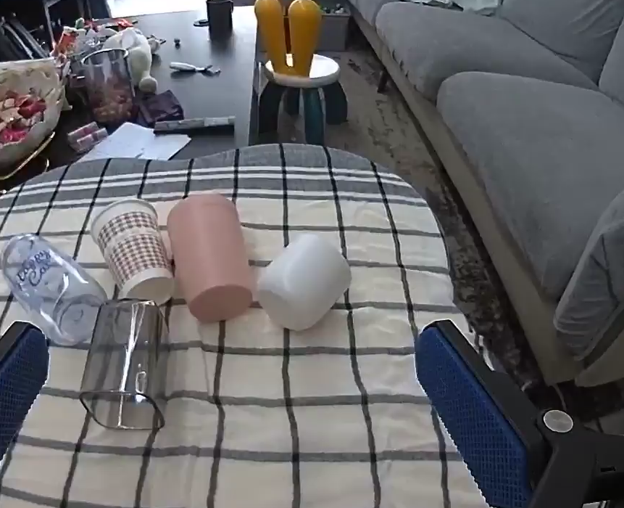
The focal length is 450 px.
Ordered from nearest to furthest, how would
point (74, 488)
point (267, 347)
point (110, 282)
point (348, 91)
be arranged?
point (74, 488)
point (267, 347)
point (110, 282)
point (348, 91)

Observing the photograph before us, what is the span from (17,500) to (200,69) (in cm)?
102.7

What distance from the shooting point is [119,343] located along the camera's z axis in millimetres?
305

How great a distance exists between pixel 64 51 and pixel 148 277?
1010 millimetres

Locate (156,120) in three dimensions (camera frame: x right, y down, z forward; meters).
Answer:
(-0.305, -0.263, 0.822)

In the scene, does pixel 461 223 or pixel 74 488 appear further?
pixel 461 223

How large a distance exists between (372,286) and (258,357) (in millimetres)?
134

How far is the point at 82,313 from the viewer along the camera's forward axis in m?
0.345

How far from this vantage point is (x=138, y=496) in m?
0.280

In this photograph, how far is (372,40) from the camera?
6.062 ft

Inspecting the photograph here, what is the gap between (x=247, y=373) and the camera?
0.370m

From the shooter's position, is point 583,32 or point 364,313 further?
point 583,32

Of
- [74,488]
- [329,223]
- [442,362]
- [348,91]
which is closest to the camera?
[442,362]

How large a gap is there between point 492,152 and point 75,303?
821mm

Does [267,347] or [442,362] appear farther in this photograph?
[267,347]

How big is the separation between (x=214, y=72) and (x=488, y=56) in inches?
31.78

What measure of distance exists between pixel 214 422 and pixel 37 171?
62.6cm

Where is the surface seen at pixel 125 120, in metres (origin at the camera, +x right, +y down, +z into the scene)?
(-0.376, -0.269, 0.823)

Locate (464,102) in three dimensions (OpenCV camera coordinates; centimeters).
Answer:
(38.0, -34.7, 99.1)

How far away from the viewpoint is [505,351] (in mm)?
957

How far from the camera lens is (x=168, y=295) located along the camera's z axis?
1.324ft

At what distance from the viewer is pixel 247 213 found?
20.04 inches

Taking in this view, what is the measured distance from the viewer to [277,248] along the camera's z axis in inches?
18.70
